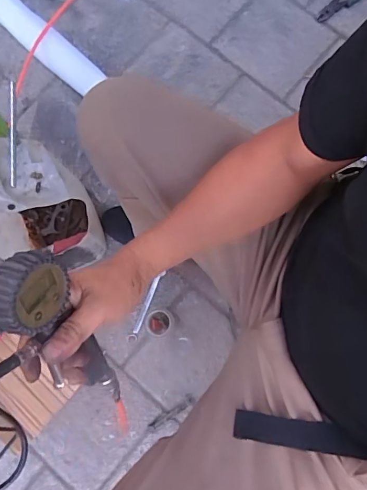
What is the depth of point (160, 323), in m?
0.879
